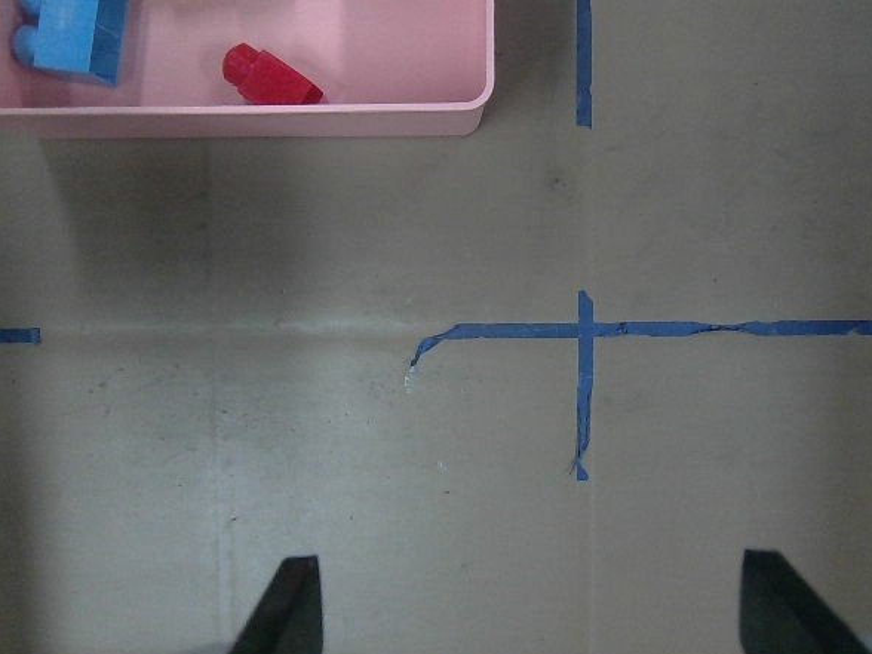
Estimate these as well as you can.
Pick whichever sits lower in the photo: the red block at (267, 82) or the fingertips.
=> In the photo, the fingertips appear lower than the red block at (267, 82).
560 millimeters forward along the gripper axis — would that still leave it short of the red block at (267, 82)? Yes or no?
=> No.
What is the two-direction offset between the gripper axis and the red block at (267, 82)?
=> You'd move 142 millimeters to the left and 175 millimeters up.
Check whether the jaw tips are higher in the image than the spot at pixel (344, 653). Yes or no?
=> Yes.
